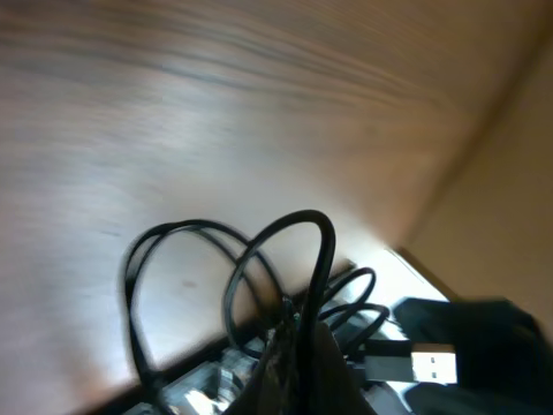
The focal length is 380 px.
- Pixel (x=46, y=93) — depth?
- 15 cm
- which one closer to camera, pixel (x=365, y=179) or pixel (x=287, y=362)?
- pixel (x=287, y=362)
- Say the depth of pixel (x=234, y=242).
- 33 cm
